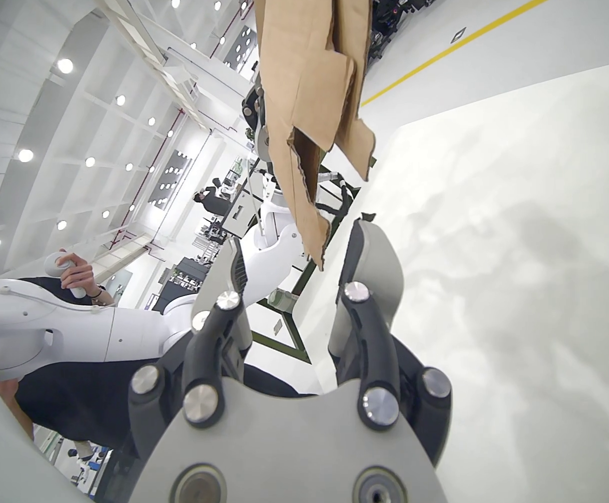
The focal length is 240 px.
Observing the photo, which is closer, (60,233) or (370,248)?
(370,248)

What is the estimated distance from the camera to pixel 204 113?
532.6 centimetres

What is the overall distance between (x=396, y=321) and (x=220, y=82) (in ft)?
17.810

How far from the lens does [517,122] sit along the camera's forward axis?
1.018 ft

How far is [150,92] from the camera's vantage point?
14.534 ft

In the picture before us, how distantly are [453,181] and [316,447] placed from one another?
43.2 centimetres

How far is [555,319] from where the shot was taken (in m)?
0.206

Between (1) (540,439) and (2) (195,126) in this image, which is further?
(2) (195,126)

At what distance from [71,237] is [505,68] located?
6219 millimetres

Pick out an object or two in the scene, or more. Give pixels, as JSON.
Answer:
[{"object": "carton", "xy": [298, 86]}]

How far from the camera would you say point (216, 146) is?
5.483m

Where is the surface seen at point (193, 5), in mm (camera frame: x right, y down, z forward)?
(-2181, -4802, 4074)

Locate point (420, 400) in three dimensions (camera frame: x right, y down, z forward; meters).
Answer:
(0.031, 0.039, 0.064)

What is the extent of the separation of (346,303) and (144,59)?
5.684 meters

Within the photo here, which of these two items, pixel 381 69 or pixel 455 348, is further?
pixel 381 69

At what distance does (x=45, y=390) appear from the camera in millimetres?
496

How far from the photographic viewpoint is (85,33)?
257.4cm

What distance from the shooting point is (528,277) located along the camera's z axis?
240 mm
